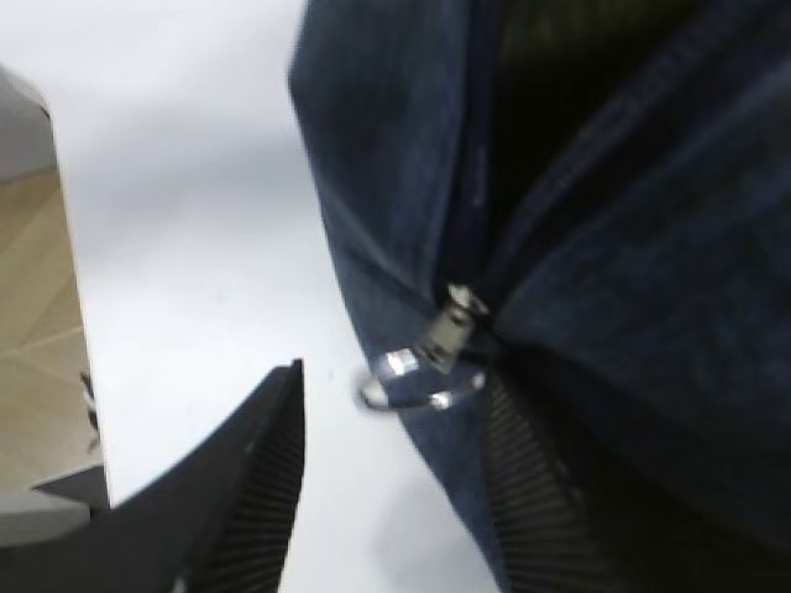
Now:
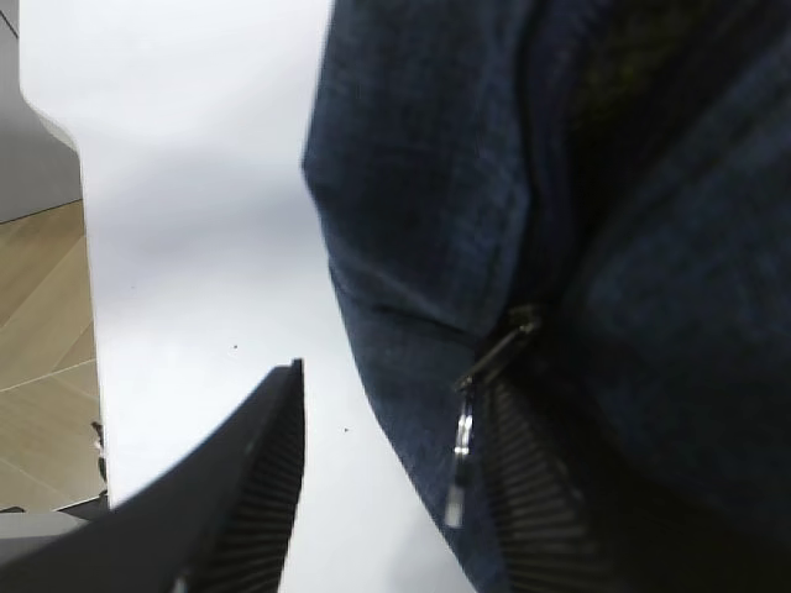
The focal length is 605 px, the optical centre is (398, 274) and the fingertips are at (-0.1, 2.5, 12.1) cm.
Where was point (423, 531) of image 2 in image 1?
[416, 480]
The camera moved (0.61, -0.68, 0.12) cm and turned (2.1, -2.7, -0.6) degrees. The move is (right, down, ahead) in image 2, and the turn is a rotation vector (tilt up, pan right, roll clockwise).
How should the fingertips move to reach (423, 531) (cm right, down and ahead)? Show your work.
Match in image 1: (416, 480)
Lens distortion: small
With the camera's turn undone = (416, 480) rotated by (-2.1, 2.7, 0.6) degrees = (443, 506)
Parallax in y = 506 − 531 = -25 px
Pixels from centre = 506 − 274 = 232 px
Depth = (focal length × move down − pixels from centre × move ahead) ÷ parallax = (605 × (-0.68) − 232 × 0.12) ÷ (-25) = (-411.4 − 27.84) ÷ (-25) = -439.24 ÷ (-25) = 17.6 cm
Right of the camera = (x − centre x) × depth ÷ focal length = (423 − 398) × 17.6 ÷ 605 = 0.7 cm
Down from the camera = (y − centre y) × depth ÷ focal length = (531 − 274) × 17.6 ÷ 605 = 7.5 cm
From the fingertips = (right, down, depth) − fingertips = (0.7, 7.5, 17.6) − (-0.1, 2.5, 12.1) = (0.8, 5.0, 5.5) cm
Would closing now pinch that exact spot? no
